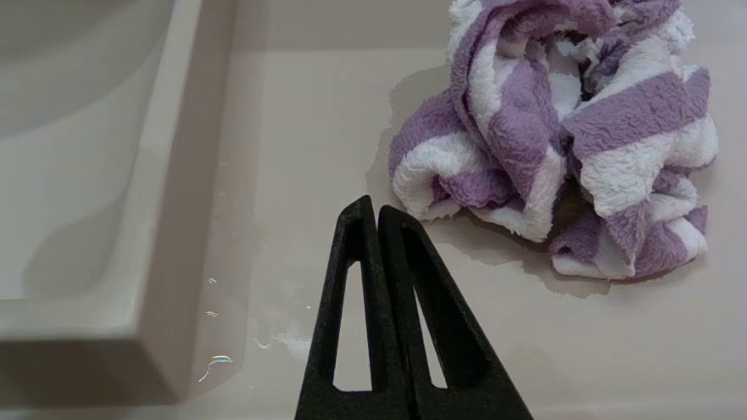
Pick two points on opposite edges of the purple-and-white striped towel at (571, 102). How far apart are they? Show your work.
Actual span ≈ 13.3 cm
Opposite edges: (448, 55), (712, 157)
Span in pixels = sqrt((712 - 448)^2 + (157 - 55)^2) = 283 px
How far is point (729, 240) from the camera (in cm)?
25.3
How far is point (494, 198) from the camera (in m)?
0.244
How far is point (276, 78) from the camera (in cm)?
33.2
